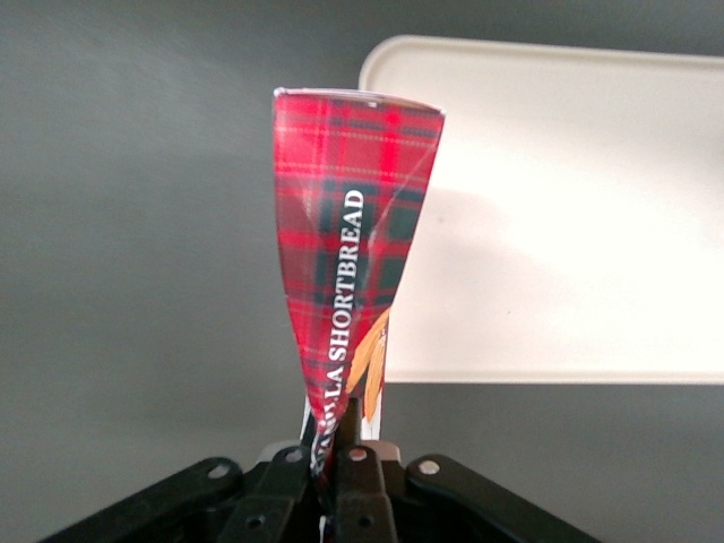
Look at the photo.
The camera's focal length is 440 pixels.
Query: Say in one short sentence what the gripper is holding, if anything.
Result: The gripper is holding a red tartan package of shortbread.
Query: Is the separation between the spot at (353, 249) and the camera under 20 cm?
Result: Yes
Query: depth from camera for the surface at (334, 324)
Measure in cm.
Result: The estimated depth of the surface at (334, 324) from the camera is 10.7 cm.
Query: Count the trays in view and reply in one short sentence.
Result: There is one tray in view.
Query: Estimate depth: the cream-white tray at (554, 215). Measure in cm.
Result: The cream-white tray at (554, 215) lies at roughly 35.0 cm from the camera.
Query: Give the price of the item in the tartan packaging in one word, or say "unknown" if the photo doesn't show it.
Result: Unknown
